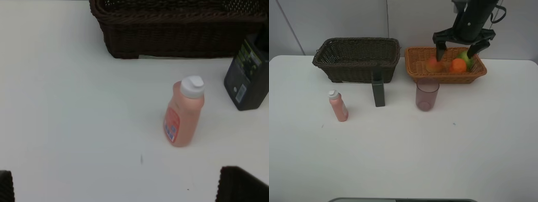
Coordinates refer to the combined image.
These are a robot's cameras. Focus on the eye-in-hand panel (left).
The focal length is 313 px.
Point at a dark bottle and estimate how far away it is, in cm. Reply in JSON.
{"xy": [247, 75], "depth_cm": 45.0}
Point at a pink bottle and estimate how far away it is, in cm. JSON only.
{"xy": [184, 112], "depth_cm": 38.9}
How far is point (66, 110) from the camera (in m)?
0.481
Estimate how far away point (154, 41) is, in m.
0.524
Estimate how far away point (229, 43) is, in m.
0.529
